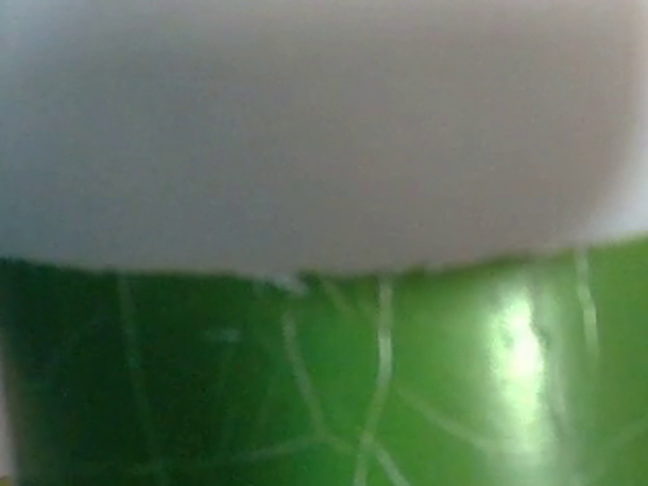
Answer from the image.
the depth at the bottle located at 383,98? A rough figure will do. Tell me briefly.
Roughly 0.04 metres from the viewpoint.

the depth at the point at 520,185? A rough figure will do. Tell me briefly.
Roughly 0.04 metres from the viewpoint.

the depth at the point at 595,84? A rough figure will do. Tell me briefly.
Roughly 0.04 metres from the viewpoint.

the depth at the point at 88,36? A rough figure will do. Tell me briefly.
Roughly 0.05 metres from the viewpoint.

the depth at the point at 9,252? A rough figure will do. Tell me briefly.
Roughly 0.05 metres from the viewpoint.

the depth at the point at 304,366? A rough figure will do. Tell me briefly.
Roughly 0.05 metres from the viewpoint.

